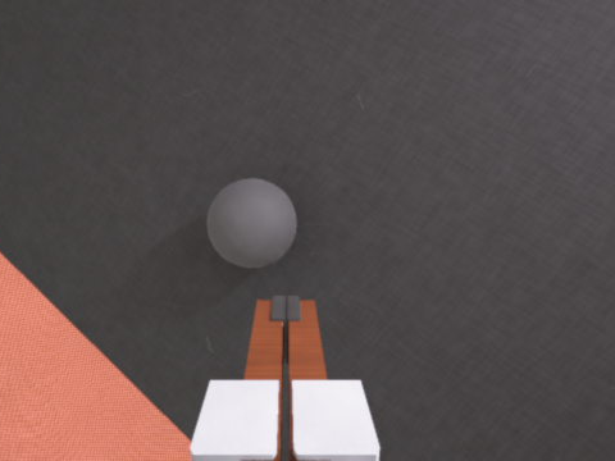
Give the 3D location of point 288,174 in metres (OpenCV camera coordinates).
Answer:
(-0.017, -0.047, 0.273)

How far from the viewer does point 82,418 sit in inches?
52.91

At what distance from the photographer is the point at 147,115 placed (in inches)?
11.84

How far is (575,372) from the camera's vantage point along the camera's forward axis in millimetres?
233

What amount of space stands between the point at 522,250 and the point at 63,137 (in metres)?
0.424

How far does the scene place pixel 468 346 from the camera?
24.6cm

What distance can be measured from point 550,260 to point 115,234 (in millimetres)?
362

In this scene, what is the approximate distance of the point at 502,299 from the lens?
0.242 m

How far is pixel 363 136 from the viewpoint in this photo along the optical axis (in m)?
0.261

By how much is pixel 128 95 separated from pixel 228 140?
0.117 meters

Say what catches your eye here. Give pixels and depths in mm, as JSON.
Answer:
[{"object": "ball", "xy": [251, 223], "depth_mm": 211}]

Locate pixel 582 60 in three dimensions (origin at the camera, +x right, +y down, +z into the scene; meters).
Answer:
(0.183, -0.114, 0.232)

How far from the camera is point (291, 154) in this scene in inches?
10.74

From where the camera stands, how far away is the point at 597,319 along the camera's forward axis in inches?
9.08

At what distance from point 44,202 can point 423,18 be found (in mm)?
393
